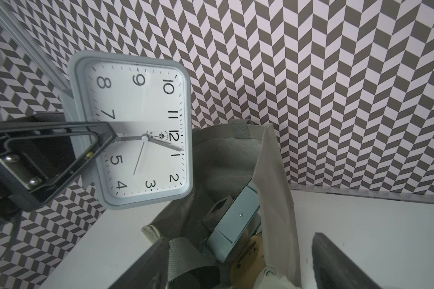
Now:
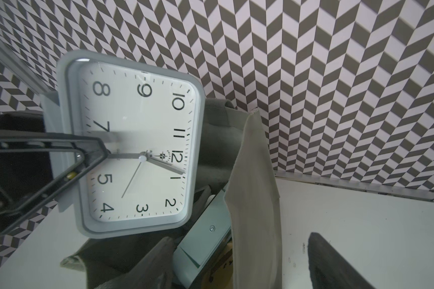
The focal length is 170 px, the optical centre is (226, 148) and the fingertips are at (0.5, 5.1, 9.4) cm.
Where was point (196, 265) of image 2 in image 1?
[230, 241]
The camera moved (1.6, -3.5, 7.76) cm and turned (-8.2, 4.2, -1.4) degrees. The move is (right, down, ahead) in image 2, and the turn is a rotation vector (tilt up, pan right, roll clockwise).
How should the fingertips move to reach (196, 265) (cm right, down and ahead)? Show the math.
Match in image 1: (230, 241)
Lens distortion: small
Corrected for the turn = (230, 241) rotated by (8.2, -4.2, 1.4) degrees = (216, 212)
Shift in y = 212 - 265 = -53 px
Pixels from centre = 212 - 148 = 64 px
Depth = (focal length · move down - pixels from centre · move ahead) / shift = (170 · (-3.5) - 64 · 7.76) / (-53) = (-595 - 496.64) / (-53) = -1091.64 / (-53) = 20.6 cm
Right of the camera ≈ -3.7 cm
Down from the camera ≈ 13.3 cm
Offset = (right, down, depth) - fingertips = (-3.7, 13.3, 20.6) - (0.5, 5.1, 9.4) = (-4.2, 8.2, 11.2) cm
If I closed now, would that point be between the fingertips? no
